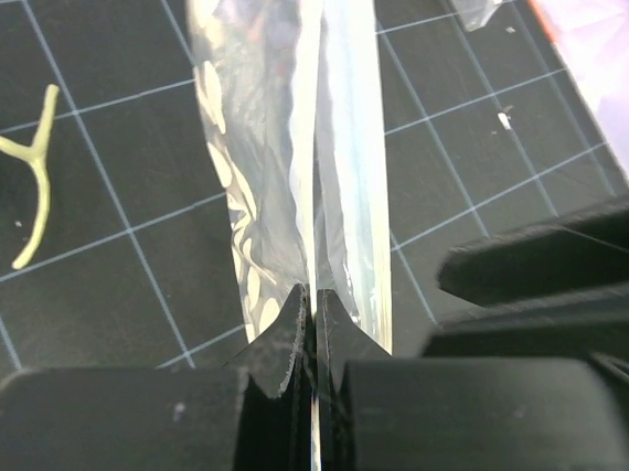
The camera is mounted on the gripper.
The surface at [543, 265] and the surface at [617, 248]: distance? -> About 0.019m.
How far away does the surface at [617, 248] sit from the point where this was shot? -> About 0.115m.
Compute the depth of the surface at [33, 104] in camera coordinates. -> About 0.349m.
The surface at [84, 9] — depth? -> About 0.379m.
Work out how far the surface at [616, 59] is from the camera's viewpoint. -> About 0.559m.
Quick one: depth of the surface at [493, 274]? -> About 0.131m.
